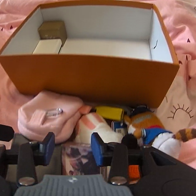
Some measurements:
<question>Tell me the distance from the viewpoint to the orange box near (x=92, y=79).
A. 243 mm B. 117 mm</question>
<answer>A.</answer>
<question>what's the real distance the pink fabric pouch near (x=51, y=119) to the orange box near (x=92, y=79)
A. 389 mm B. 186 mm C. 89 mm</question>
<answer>C.</answer>
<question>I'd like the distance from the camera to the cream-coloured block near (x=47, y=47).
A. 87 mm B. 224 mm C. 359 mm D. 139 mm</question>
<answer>C.</answer>
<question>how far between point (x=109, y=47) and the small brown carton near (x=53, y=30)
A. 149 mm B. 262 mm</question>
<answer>A.</answer>
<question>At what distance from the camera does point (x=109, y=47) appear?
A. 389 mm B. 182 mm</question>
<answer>A.</answer>
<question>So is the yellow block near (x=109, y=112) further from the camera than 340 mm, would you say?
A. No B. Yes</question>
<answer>A.</answer>
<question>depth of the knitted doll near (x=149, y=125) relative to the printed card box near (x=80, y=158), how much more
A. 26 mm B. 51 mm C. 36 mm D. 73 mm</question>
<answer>B.</answer>
